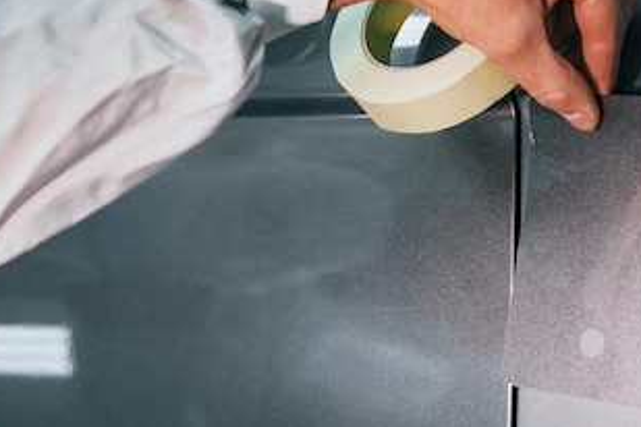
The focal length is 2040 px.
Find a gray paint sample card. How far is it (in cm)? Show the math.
Pixel: (604, 253)
Opposite edges: (588, 394), (625, 96)
Apparent span = √((625 − 588)² + (394 − 96)²) = 300 px
Real span ≈ 15.0 cm
Distance from the camera = focal length × real span / apparent span = 2040 × 15.0 / 300 = 102.0 cm
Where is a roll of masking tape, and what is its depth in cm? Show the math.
Pixel: (415, 83)
Opposite edges: (332, 38), (488, 106)
Apparent span = √((488 − 332)² + (106 − 38)²) = 170 px
Real span ≈ 8.5 cm
Distance from the camera = focal length × real span / apparent span = 2040 × 8.5 / 170 = 102.0 cm
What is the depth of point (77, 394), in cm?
109.6
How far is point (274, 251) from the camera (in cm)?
106.9
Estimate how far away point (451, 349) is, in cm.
102.9
